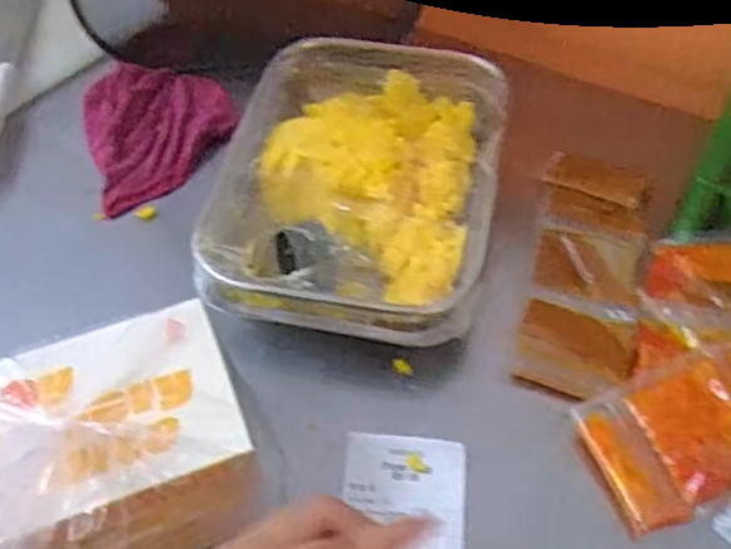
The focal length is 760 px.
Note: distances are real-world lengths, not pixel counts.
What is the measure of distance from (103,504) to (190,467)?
4.5cm

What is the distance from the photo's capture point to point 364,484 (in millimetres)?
500

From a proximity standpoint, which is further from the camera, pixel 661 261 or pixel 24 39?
pixel 24 39

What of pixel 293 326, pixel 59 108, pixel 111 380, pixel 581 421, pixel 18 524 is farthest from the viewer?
pixel 59 108

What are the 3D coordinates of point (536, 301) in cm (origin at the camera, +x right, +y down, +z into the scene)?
(13.0, 2.1, 57.6)

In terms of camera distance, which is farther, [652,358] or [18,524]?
[652,358]

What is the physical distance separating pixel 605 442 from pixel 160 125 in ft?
1.523

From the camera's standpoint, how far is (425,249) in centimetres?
57.6

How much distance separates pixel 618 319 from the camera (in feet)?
1.837

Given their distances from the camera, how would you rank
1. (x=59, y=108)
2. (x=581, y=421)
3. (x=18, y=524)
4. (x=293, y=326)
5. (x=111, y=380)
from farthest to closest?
1. (x=59, y=108)
2. (x=293, y=326)
3. (x=581, y=421)
4. (x=111, y=380)
5. (x=18, y=524)

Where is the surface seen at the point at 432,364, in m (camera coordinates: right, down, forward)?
(0.049, 0.066, 0.556)

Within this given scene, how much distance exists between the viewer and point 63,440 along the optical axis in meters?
0.393

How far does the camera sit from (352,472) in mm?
506

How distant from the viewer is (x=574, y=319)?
566 millimetres

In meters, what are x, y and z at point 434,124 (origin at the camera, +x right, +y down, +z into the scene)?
(0.059, -0.129, 0.651)

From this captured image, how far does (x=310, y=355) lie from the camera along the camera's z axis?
0.551 m

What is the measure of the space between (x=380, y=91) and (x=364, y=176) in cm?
12.0

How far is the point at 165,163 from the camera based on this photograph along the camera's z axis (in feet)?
2.212

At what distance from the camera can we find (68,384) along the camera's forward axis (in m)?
0.424

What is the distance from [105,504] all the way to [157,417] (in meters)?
0.053

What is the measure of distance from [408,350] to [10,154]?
15.84 inches

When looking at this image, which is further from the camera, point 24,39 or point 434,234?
point 24,39

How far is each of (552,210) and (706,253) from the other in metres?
0.120
